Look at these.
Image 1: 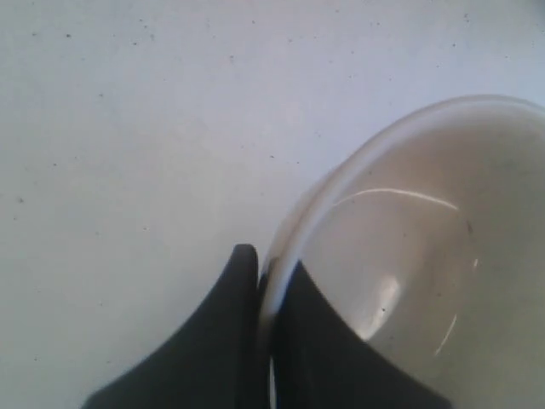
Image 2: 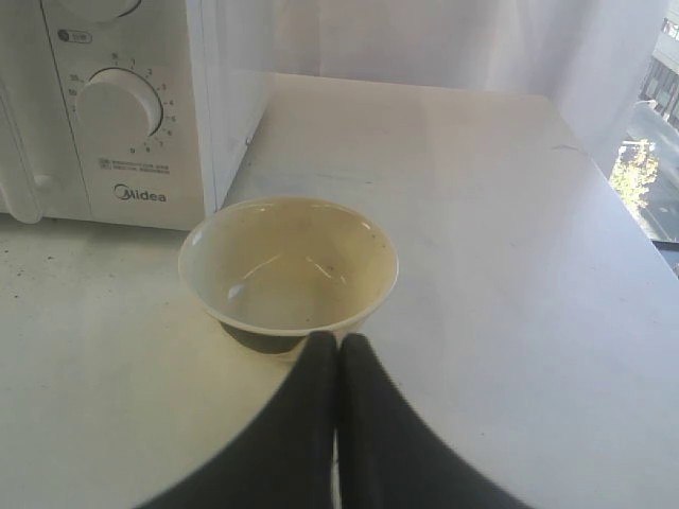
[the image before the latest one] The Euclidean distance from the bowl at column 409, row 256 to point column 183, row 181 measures 0.096 m.
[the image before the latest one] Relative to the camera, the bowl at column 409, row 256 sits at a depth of 0.169 m.
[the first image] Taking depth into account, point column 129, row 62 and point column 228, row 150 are 0.051 m apart.
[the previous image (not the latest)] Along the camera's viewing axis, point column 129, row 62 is 0.163 m out.
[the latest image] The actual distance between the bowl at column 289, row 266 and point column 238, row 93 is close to 0.162 m.
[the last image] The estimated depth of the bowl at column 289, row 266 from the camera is 0.379 m.
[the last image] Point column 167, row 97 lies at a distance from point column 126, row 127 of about 0.032 m.
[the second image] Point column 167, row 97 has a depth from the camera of 0.321 m.
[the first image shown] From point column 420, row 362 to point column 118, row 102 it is 0.155 m.
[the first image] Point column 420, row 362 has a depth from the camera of 0.166 m.
